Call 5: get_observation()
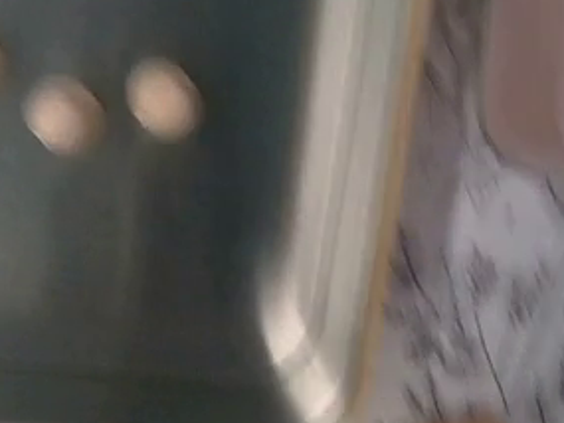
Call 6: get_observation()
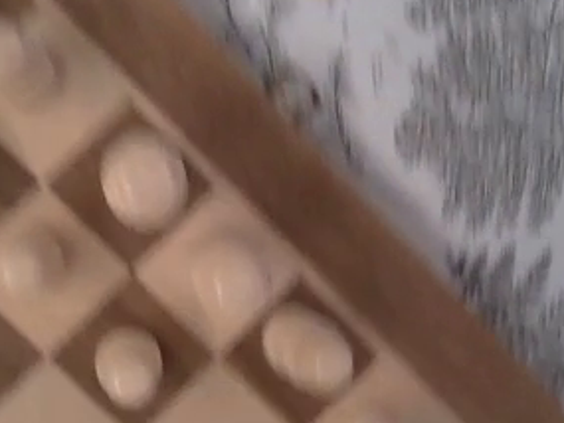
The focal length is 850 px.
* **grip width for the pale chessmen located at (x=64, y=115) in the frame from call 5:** 0.019 m
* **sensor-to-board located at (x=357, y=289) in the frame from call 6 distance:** 0.220 m
